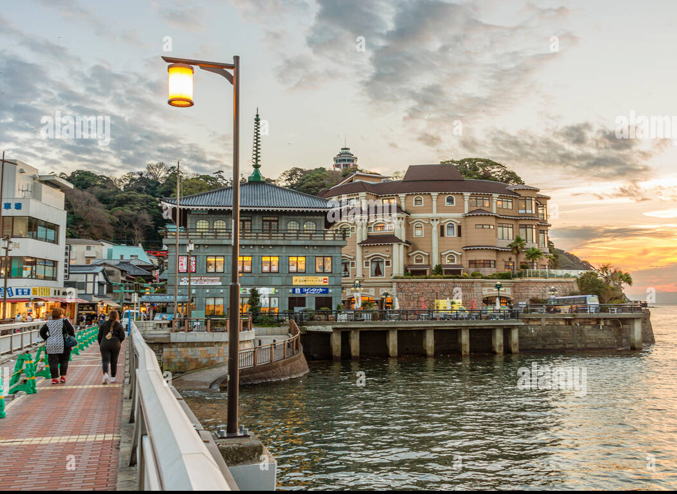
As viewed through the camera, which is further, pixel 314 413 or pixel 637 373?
pixel 637 373

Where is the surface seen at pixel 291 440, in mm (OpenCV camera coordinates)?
(-1601, 6562, 20863)

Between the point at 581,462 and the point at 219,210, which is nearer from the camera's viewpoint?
the point at 581,462

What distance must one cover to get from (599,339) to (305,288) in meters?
28.3

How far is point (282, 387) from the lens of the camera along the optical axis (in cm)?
3241

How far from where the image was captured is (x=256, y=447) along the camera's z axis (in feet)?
22.6

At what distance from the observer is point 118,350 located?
1640cm

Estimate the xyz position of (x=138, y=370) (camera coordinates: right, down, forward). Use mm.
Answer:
(-2413, 1487, 7488)

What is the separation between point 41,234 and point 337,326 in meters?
34.7

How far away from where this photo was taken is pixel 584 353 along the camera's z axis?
54.0m

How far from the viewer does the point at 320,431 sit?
870 inches

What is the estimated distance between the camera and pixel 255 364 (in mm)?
32460

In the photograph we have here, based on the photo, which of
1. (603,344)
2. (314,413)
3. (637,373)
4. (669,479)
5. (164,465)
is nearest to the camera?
(164,465)

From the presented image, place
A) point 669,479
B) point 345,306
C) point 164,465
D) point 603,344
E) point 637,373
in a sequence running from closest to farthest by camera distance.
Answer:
point 164,465 < point 669,479 < point 637,373 < point 603,344 < point 345,306

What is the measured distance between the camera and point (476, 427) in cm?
2284

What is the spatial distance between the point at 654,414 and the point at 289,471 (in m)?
17.1

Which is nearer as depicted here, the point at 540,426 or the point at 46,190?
the point at 540,426

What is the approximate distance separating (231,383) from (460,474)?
29.8 ft

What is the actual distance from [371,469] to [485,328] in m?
38.7

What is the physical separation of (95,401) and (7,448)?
13.4 ft

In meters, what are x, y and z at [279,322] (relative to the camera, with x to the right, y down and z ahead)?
(-4.68, 6.01, 48.95)

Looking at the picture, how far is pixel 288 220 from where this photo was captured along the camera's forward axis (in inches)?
2414

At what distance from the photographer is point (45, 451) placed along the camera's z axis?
896 centimetres
